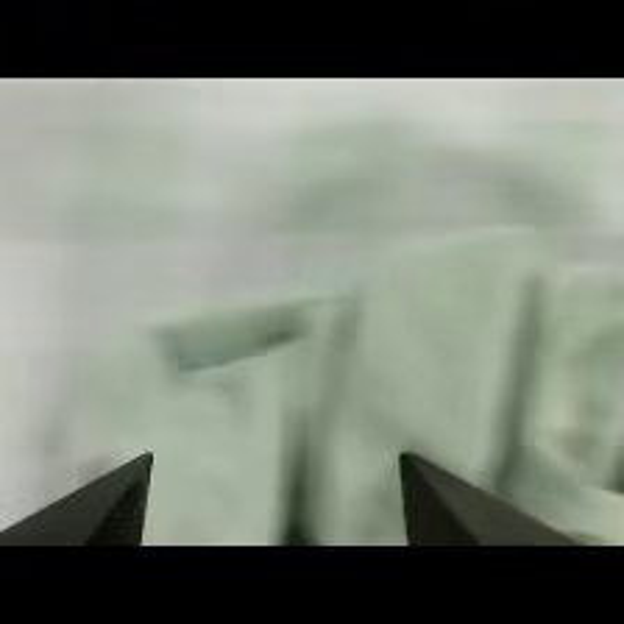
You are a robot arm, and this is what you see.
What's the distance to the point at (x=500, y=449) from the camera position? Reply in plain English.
The point at (x=500, y=449) sits 25.8 cm from the camera.

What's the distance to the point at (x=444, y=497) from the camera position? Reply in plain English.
The point at (x=444, y=497) sits 16.1 cm from the camera.

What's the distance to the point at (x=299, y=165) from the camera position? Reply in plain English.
The point at (x=299, y=165) sits 24.3 cm from the camera.

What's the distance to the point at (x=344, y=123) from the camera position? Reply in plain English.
The point at (x=344, y=123) sits 24.1 cm from the camera.

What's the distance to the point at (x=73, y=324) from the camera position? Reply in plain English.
The point at (x=73, y=324) sits 24.4 cm from the camera.

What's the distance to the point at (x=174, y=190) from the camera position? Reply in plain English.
The point at (x=174, y=190) sits 24.0 cm from the camera.

